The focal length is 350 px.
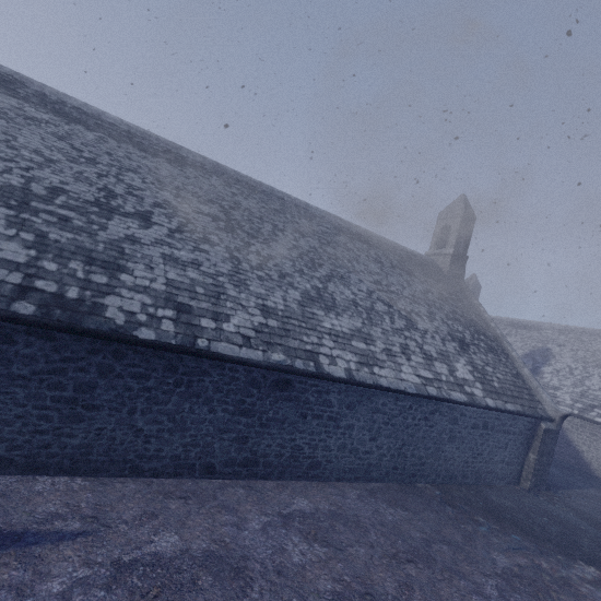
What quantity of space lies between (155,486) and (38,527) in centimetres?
215

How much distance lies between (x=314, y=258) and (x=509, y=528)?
9.91m

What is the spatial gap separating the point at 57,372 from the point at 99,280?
1978mm

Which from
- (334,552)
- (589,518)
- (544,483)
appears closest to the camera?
(334,552)

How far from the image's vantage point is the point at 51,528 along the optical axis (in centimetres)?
516

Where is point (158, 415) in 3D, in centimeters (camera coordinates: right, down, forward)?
(-298, 243, 722)

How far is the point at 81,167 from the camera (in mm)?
9481

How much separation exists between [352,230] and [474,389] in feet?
27.9

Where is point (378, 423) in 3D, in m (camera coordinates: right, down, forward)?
(2.26, 3.57, 10.10)

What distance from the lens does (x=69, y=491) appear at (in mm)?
6105

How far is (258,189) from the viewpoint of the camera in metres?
14.3

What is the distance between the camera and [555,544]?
9446mm

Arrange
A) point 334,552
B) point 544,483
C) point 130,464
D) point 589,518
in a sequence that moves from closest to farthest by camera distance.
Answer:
point 334,552, point 130,464, point 589,518, point 544,483

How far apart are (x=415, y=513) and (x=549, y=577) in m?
2.89

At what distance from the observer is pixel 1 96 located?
391 inches

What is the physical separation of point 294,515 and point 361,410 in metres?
3.38

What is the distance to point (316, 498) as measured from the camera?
831 centimetres

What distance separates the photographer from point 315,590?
541 cm

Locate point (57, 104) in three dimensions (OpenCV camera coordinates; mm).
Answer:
(-7659, -6159, 10989)

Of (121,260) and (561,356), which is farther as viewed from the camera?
(561,356)

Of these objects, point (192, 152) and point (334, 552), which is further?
point (192, 152)

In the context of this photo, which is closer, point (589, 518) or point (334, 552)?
point (334, 552)

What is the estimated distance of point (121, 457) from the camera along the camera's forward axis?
694 cm
